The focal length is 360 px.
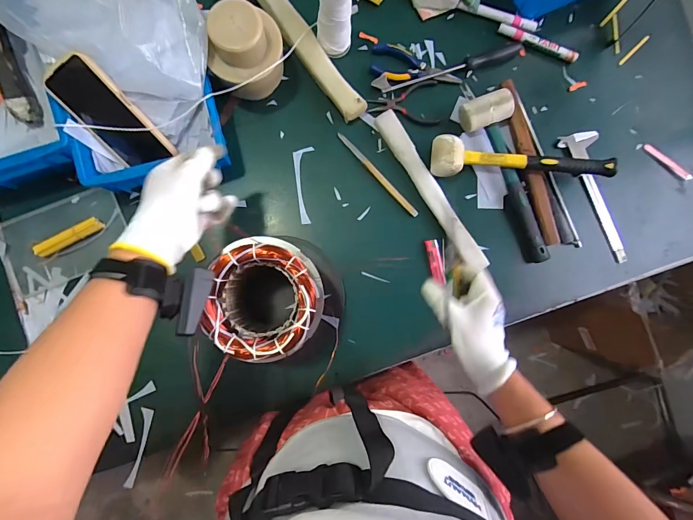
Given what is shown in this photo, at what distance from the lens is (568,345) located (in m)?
1.281

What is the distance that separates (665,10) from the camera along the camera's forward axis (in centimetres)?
59.8

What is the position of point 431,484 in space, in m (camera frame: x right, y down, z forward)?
(0.076, 0.200, 0.319)

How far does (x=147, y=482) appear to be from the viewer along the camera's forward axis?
1257 mm

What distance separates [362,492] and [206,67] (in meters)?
0.537

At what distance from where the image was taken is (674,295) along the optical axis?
1.226 m

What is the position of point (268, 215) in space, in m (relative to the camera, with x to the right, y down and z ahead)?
(-0.128, -0.073, 0.584)

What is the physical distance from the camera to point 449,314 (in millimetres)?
407

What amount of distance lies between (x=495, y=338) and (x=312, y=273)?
224 mm

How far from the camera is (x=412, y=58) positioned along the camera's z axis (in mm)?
601

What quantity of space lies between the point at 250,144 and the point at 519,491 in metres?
0.594

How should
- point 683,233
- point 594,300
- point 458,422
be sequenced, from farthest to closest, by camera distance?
point 594,300
point 683,233
point 458,422

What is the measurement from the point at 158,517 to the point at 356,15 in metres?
1.624

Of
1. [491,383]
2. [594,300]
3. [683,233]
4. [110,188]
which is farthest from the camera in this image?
[594,300]

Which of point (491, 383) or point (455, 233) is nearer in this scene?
point (491, 383)

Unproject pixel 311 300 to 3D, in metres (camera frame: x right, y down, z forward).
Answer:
(-0.040, 0.047, 0.409)

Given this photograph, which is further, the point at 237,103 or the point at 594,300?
the point at 594,300

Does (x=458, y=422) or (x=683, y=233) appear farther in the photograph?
(x=683, y=233)

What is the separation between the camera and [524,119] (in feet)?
1.938

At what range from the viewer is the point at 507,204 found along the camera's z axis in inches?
23.42

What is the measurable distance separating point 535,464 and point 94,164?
658 mm

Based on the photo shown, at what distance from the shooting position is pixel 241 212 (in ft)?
1.897

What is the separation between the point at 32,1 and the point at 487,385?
72.0cm
